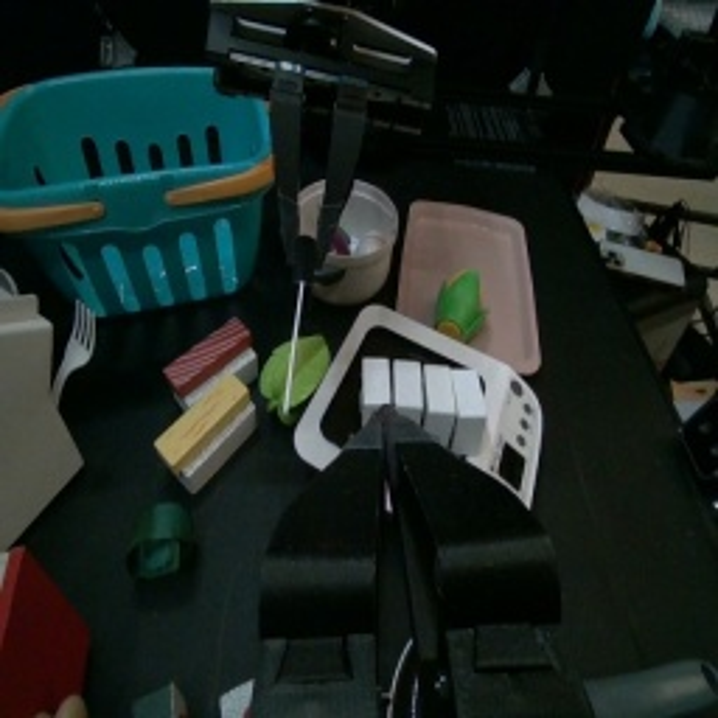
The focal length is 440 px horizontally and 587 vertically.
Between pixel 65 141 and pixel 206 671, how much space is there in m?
0.407

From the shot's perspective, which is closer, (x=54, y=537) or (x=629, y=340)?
(x=54, y=537)

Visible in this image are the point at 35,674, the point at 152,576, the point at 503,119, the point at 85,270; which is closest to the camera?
the point at 35,674

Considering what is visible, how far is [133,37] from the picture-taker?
28.41 inches

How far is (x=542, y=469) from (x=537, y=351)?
96mm

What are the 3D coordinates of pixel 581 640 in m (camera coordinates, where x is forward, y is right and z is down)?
(0.287, 0.146, 0.138)

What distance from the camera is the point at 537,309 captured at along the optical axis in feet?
1.518

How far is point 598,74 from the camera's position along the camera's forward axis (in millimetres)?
707

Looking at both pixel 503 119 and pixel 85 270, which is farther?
pixel 503 119

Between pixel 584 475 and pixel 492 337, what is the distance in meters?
0.131

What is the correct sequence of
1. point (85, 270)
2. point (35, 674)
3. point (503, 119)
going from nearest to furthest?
point (35, 674), point (85, 270), point (503, 119)

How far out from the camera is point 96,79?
432 mm

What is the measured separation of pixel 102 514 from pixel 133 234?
0.559ft

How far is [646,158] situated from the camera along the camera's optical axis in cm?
61.7

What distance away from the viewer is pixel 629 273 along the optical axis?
2.392ft

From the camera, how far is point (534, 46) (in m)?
0.693

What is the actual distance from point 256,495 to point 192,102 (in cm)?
32.8

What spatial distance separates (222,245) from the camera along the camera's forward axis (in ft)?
1.358

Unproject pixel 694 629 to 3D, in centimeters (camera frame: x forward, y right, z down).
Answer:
(29.5, 22.6, 13.6)

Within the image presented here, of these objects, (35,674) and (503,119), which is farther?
(503,119)

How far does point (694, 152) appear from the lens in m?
0.601

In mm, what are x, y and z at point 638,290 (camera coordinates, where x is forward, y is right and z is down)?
(751, 478, -93)

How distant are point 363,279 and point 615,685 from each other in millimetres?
312
